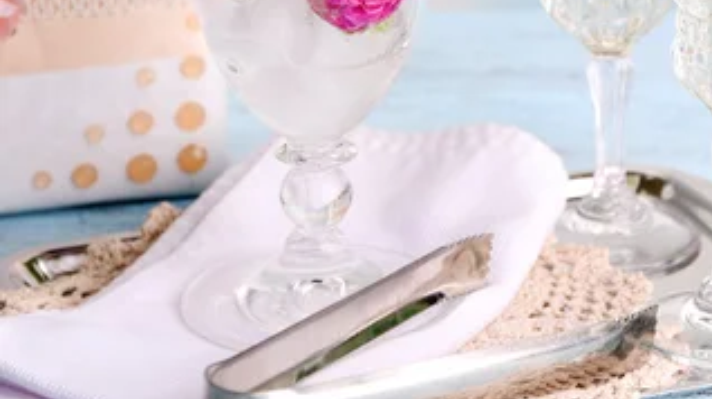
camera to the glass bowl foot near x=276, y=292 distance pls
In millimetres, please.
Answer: 865 millimeters
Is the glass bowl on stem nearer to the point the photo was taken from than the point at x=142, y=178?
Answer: Yes
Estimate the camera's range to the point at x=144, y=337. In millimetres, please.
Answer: 826 millimeters
